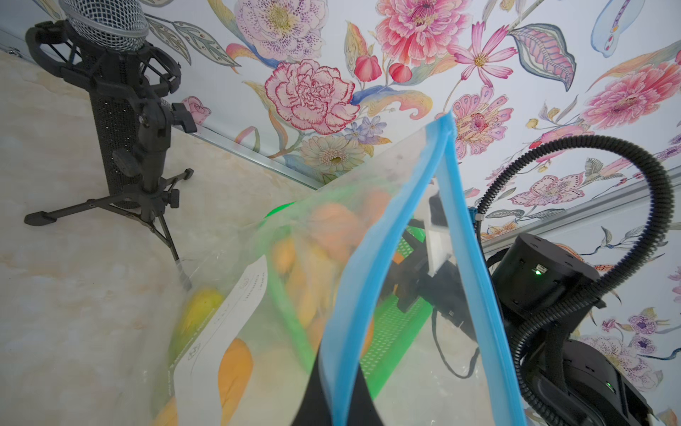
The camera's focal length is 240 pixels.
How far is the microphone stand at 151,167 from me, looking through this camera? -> ~22.1 cm.
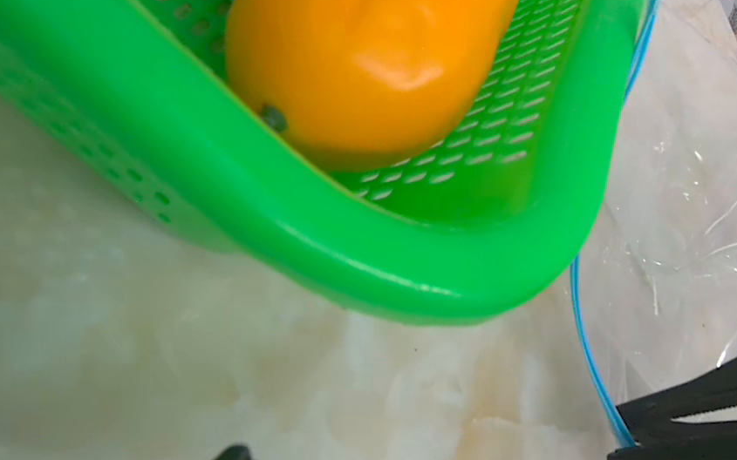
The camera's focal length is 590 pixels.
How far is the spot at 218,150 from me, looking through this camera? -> ~8.7 cm.
